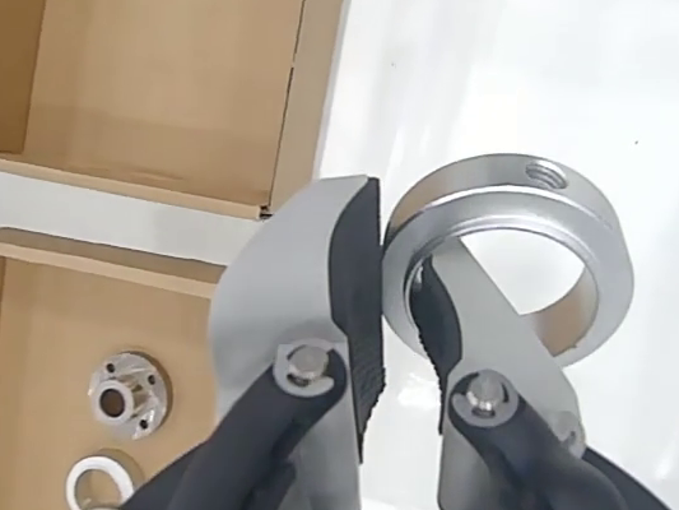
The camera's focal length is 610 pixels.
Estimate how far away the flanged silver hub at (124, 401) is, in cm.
36.0
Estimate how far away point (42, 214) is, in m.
0.407
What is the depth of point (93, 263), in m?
0.324
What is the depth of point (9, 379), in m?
0.413
